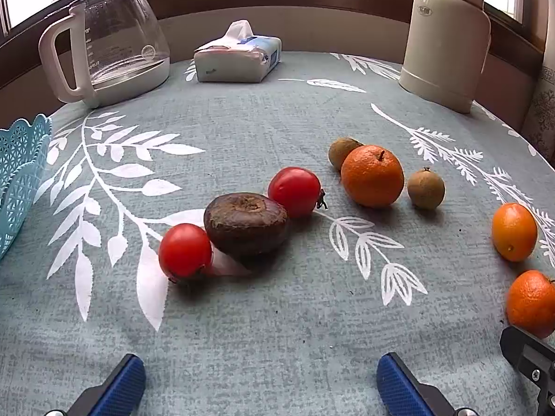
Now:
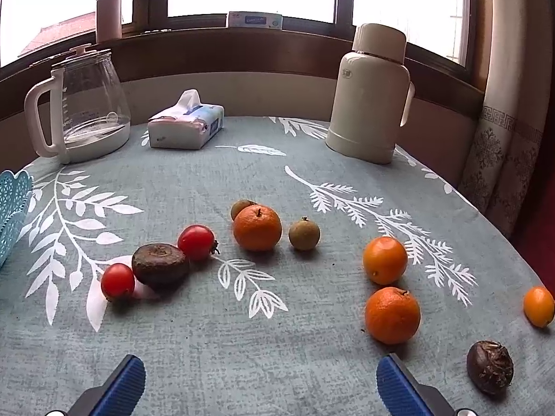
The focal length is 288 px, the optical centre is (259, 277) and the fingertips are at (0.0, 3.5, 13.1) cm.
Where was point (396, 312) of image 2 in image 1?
[549, 306]
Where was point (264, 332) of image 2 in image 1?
[405, 327]
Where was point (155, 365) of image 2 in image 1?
[262, 388]
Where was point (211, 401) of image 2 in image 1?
out of view
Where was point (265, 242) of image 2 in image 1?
[387, 196]
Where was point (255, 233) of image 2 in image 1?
[378, 182]
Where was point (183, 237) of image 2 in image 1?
[278, 183]
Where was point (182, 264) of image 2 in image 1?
[284, 223]
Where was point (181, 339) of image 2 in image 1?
[295, 343]
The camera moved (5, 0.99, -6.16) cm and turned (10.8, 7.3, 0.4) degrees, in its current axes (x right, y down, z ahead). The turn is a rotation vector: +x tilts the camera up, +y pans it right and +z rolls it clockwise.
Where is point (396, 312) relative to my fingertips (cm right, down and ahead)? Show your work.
In image 1: (549, 306)
Lens distortion: too large to triangulate
Depth ≈ 16.4 cm
Right of the camera ≈ 8.5 cm
Down from the camera ≈ 2.2 cm
Offset = (right, down, depth) − fingertips = (8.5, 2.2, 16.4) − (0.0, 3.5, 13.1) = (8.5, -1.3, 3.3) cm
Would the fingertips close on that exact spot? no
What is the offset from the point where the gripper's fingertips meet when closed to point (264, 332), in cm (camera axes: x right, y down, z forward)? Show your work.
In image 1: (405, 327)
Lens distortion: too large to triangulate
Depth ≈ 18.3 cm
Right of the camera = (x − centre x) × depth / focal length = (264 − 259) × 18.3 / 288 = 0.3 cm
Down from the camera = (y − centre y) × depth / focal length = (332 − 277) × 18.3 / 288 = 3.5 cm
Offset = (right, down, depth) − fingertips = (0.3, 3.5, 18.3) − (0.0, 3.5, 13.1) = (0.3, 0.0, 5.2) cm
Would the fingertips close on that exact spot? no
